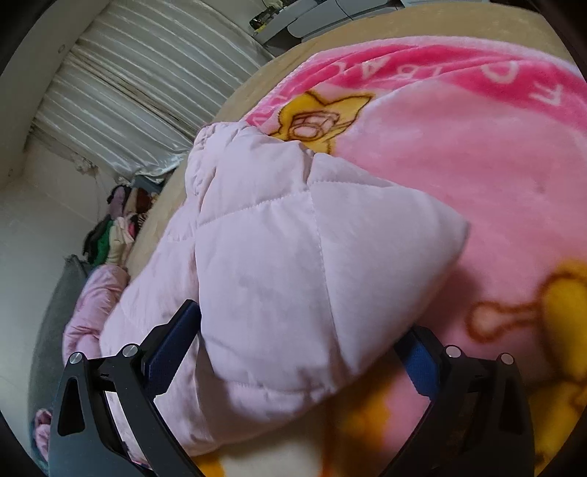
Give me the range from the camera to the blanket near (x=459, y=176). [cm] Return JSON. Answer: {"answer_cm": 10.0}
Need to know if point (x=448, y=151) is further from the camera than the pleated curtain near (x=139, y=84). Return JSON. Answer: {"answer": false}
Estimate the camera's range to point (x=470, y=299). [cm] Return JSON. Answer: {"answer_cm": 7.8}
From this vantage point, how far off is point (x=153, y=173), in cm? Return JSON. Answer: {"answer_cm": 205.4}
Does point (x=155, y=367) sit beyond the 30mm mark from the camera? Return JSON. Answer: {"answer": true}
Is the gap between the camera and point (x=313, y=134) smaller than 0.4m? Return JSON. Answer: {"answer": true}
